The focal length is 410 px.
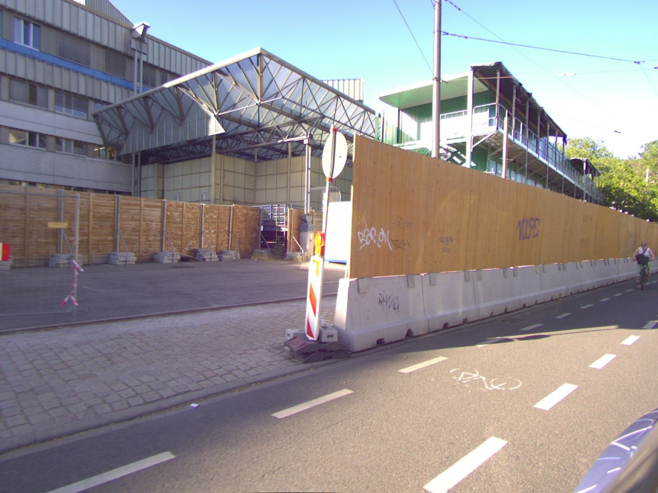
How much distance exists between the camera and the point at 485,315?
8.83m

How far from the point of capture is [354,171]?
19.1ft

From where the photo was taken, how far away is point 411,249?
7002 millimetres

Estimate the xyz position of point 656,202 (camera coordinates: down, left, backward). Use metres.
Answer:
(-4.46, -34.14, -45.55)

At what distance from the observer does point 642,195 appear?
4453 centimetres

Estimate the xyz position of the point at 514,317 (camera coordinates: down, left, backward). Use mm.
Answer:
(1501, -4070, -9380)

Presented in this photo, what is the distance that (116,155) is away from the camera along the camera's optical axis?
93.6 ft

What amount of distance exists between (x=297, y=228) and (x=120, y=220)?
28.1 feet

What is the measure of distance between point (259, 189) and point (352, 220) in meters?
21.8

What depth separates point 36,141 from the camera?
79.3ft

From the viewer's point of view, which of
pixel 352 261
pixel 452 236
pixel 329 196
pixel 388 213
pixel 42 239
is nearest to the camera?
pixel 329 196

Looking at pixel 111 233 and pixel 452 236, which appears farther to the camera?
pixel 111 233

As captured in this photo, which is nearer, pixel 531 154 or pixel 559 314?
pixel 559 314

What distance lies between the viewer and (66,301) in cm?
744

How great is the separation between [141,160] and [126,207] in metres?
16.9

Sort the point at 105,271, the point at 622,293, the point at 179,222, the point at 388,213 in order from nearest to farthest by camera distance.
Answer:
the point at 388,213 → the point at 105,271 → the point at 622,293 → the point at 179,222

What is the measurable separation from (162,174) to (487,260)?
24.8m

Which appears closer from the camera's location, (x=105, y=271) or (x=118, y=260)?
(x=105, y=271)

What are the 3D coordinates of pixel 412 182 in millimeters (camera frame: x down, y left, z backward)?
(-1031, -1375, -6923)

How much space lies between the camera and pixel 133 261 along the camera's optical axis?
15303 millimetres

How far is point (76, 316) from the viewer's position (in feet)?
21.4

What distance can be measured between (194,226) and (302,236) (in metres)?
5.50

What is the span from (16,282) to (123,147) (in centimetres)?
1862
